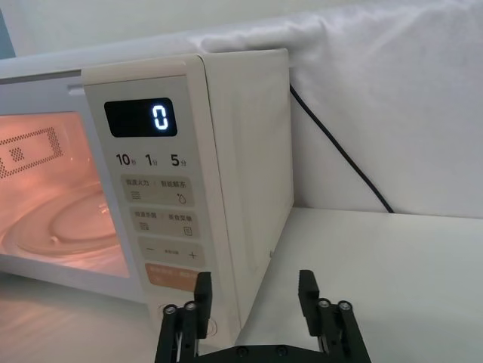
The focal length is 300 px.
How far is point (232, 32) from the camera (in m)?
0.427
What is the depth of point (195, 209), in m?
0.206
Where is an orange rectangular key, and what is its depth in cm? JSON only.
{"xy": [171, 274], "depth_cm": 24.1}
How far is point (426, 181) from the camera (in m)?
0.428
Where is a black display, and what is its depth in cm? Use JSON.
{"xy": [141, 118], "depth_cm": 19.0}
